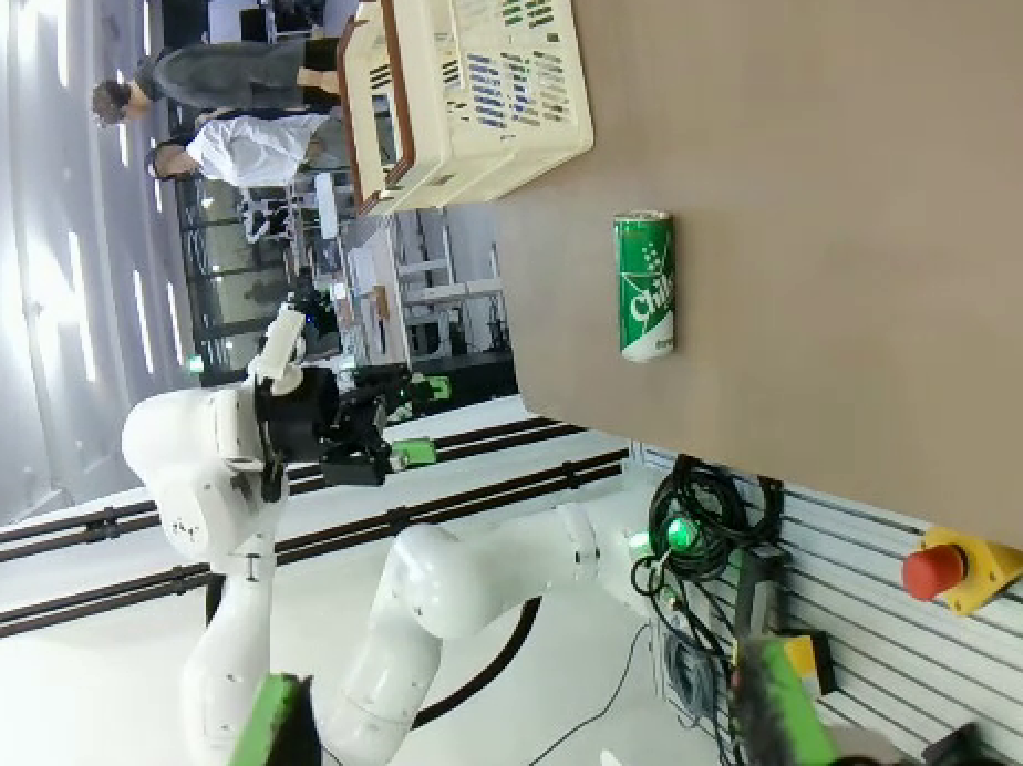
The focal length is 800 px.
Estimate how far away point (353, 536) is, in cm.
167.6
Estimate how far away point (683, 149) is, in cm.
65.4
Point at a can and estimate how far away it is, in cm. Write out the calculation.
Pixel: (643, 284)
Endpoints: (644, 213), (644, 361)
Span in pixels = 361 - 213 = 148 px
Real span: about 13.8 cm
Distance = focal length * real span / span in pixels = 800 * 13.8 / 148 = 74.6 cm
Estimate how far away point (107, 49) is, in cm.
534.9
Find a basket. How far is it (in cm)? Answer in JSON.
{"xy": [483, 38], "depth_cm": 73.8}
